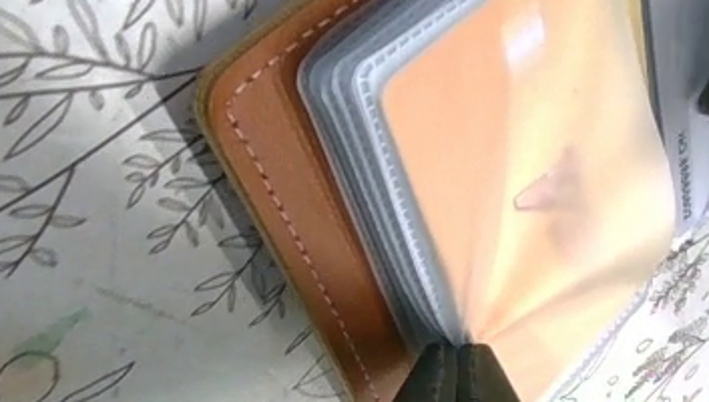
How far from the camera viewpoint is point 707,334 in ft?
0.786

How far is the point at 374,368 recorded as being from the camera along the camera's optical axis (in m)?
0.143

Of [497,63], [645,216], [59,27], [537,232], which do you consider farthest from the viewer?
[645,216]

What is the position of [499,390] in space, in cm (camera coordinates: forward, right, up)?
(11.4, 2.0, -2.6)

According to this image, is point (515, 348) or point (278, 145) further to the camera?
point (515, 348)

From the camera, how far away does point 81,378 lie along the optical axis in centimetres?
11.9

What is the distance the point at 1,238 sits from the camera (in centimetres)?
10.6

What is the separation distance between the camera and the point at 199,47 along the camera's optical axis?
11.3 cm

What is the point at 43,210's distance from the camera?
108 mm

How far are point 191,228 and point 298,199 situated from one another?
1.5cm

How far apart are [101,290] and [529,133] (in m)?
0.065

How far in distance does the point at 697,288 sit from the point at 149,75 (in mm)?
170

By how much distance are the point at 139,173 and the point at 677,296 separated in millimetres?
156

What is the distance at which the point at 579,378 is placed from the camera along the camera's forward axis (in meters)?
0.202

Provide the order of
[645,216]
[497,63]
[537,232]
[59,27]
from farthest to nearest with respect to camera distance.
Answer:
[645,216], [537,232], [497,63], [59,27]

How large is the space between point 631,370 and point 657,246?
0.056 metres

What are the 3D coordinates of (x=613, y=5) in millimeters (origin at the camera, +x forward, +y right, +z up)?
(137, 42, 32)

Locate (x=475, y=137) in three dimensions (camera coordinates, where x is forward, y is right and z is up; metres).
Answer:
(0.125, 0.018, 0.009)

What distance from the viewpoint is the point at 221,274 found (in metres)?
0.127

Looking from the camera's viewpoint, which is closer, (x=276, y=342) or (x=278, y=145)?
(x=278, y=145)

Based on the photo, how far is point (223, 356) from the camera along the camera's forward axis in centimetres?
13.2
